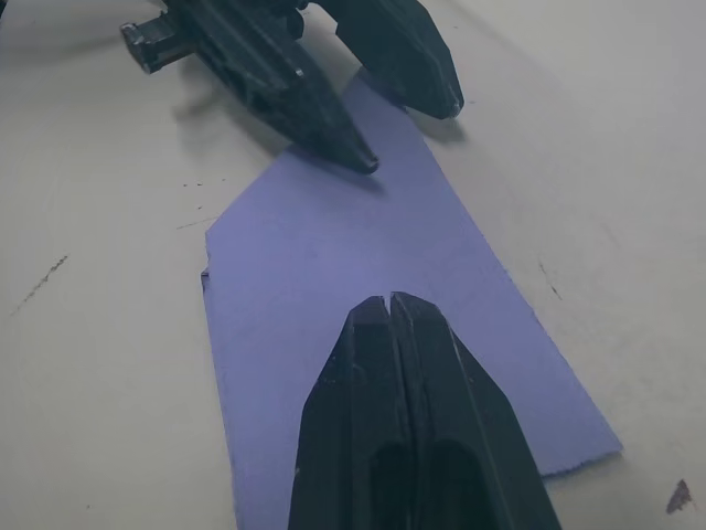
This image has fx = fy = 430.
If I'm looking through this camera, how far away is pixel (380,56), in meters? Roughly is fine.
0.15 meters.
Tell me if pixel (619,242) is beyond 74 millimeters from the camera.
Yep.
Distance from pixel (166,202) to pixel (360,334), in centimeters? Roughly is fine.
9 centimeters.
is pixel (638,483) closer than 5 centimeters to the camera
Nope.
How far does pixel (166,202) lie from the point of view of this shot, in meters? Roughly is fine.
0.13 meters.
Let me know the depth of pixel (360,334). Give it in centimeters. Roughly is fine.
8 centimeters.
